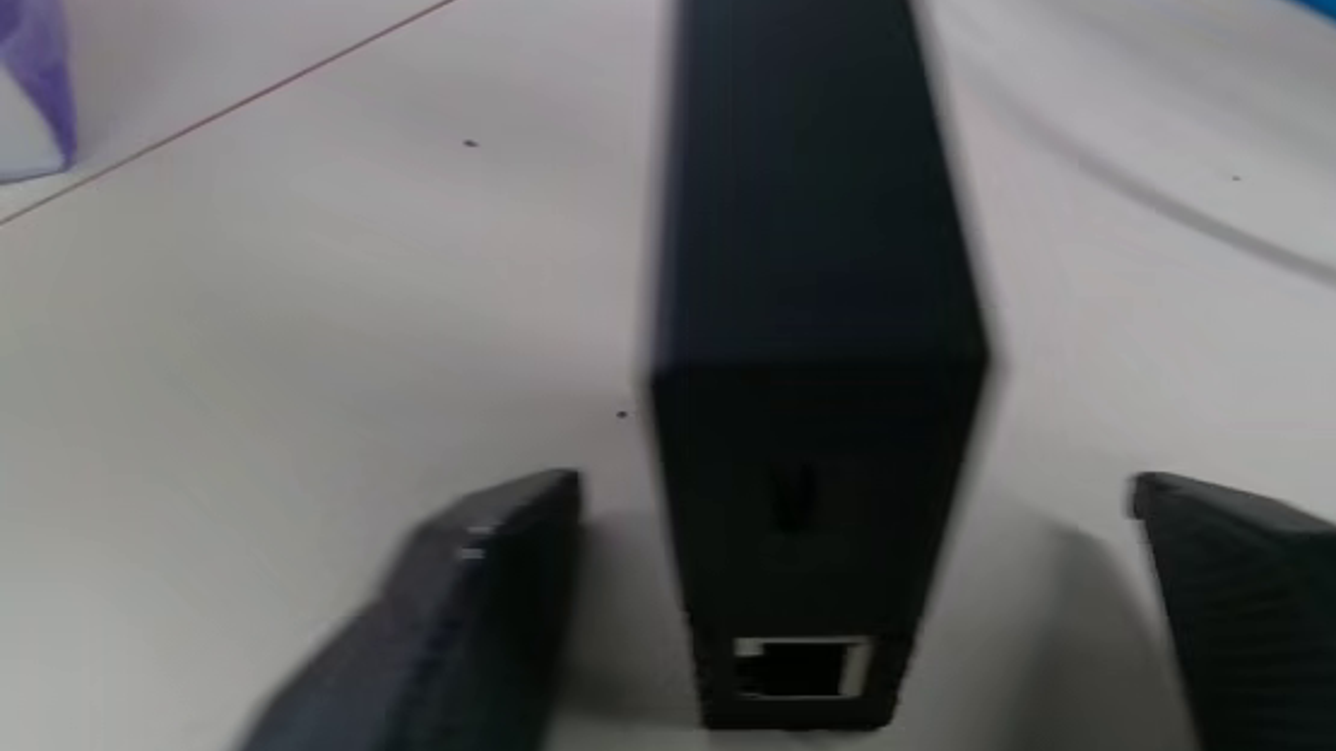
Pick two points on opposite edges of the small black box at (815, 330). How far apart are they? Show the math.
Physical size: about 2.0 cm
Edge pixels: (651, 330), (985, 330)
Size in the image = 985 - 651 = 334 px
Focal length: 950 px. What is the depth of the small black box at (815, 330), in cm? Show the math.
Depth = focal length * physical size / size in the image = 950 * 2.0 / 334 = 5.7 cm
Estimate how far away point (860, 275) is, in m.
0.06
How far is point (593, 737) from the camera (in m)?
0.09
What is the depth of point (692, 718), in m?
0.09
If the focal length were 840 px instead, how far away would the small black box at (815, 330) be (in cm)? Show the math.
Depth = focal length * physical size / size in the image = 840 * 2.0 / 334 = 5.0 cm
